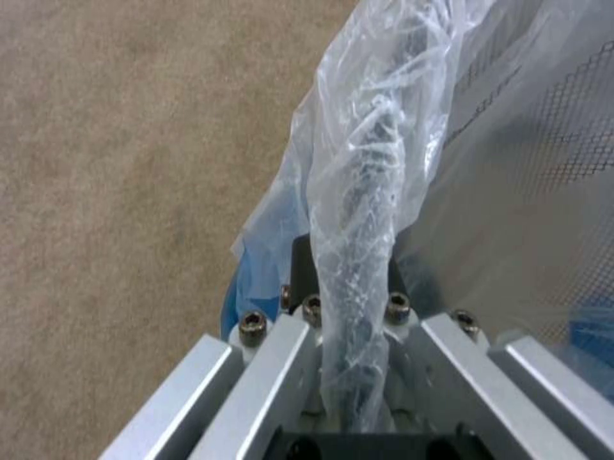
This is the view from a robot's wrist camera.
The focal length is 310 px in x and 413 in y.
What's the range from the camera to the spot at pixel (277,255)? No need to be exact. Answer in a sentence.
As far as I can tell, the spot at pixel (277,255) is 172 mm from the camera.

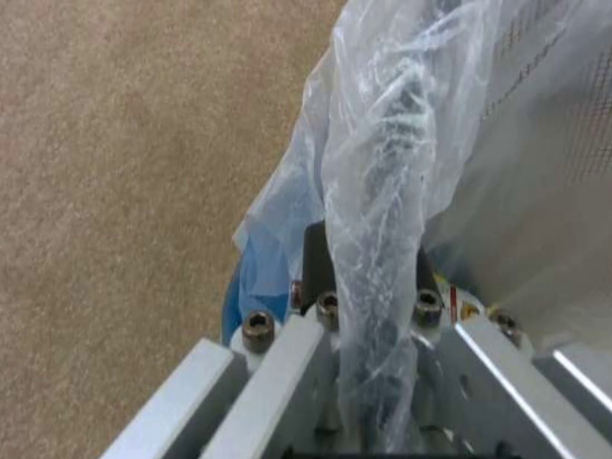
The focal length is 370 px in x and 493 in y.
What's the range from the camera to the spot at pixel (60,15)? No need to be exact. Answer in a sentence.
As far as I can tell, the spot at pixel (60,15) is 397 mm from the camera.

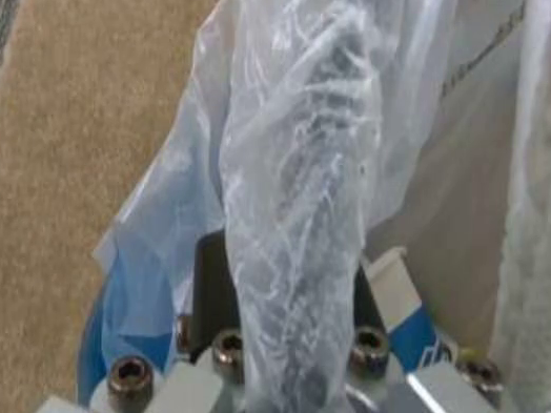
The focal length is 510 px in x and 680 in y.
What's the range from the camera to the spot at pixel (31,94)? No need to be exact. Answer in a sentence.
As far as I can tell, the spot at pixel (31,94) is 427 mm from the camera.

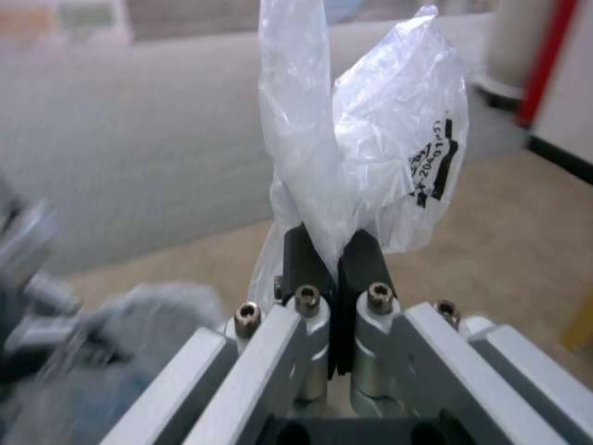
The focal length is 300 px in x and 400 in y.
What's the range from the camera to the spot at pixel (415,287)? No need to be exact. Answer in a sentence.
As far as I can tell, the spot at pixel (415,287) is 735 mm from the camera.

